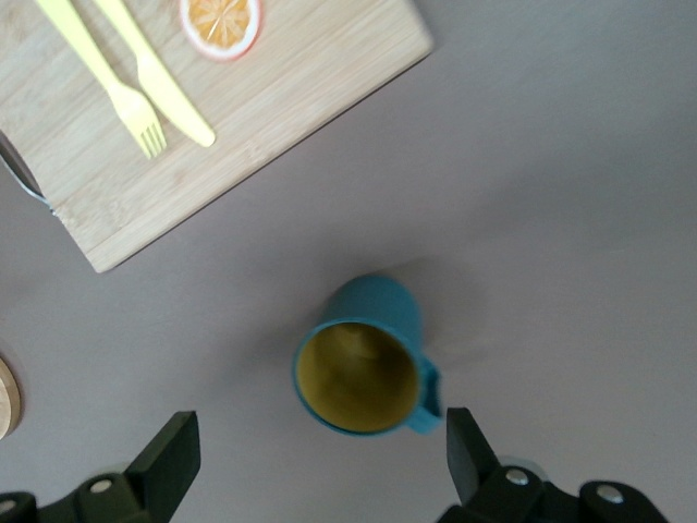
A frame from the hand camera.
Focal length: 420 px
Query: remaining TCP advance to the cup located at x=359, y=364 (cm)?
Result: Roughly 16.5 cm ahead of the tips.
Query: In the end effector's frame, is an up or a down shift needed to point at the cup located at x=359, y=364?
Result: It's down.
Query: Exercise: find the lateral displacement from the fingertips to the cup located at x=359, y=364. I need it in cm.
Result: Should be 1.9 cm to the right.
